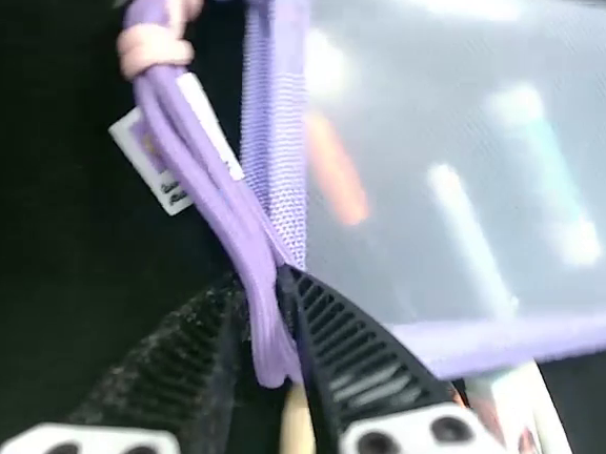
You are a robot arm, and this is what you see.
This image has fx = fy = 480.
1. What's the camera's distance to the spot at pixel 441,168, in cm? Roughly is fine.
19 cm or so.
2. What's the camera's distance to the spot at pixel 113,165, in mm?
Roughly 139 mm from the viewpoint.
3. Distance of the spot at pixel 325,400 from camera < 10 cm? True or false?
true
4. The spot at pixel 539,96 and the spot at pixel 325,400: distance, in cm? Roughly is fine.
The distance is about 19 cm.
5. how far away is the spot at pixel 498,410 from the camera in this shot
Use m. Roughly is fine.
Maybe 0.18 m.
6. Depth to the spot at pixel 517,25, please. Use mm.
Around 217 mm.
